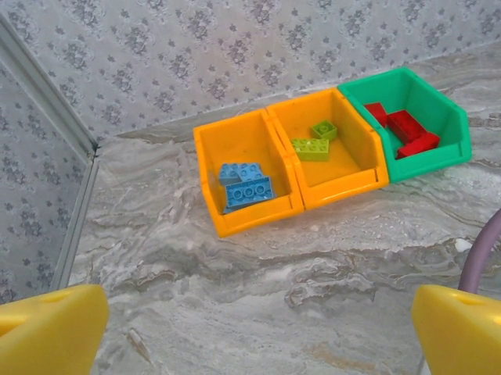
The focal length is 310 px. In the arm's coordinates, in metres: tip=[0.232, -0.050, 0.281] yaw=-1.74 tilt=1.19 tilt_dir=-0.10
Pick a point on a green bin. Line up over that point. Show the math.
Green bin: at (452, 129)
Spot straight below the gripper: below the image
Offset right in the image ≈ 0.239 m
Offset up in the image ≈ 0.310 m
Image right, in the arm's axes = (cos(yaw), sin(yaw)) = (cos(-1.74), sin(-1.74)) = (-0.168, -0.986)
Image up, in the arm's axes = (-sin(yaw), cos(yaw)) = (0.986, -0.168)
Move = offset right · image right + offset up · image up = 0.239 · (-0.168, -0.986) + 0.310 · (0.986, -0.168) = (0.266, -0.288) m
Target = tip + move = (0.232, -0.050) + (0.266, -0.288) = (0.498, -0.338) m
Length of the move = √(0.266² + (-0.288)²) = 0.392 m
Already lined up (within 0.02 m)? 0.392 ≥ 0.02, so no
